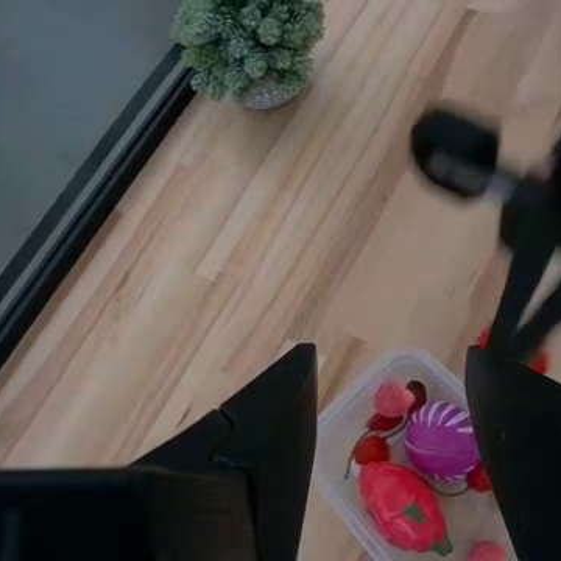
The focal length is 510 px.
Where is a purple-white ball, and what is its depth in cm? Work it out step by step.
Location: (441, 446)
Opposite edges: (429, 404), (449, 480)
Span in pixels = √((449 − 429)² + (480 − 404)²) = 79 px
True span ≈ 5.2 cm
Distance = focal length × true span / span in pixels = 510 × 5.2 / 79 = 33.6 cm
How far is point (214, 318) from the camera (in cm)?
46.8
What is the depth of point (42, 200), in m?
1.75
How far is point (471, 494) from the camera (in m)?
0.37
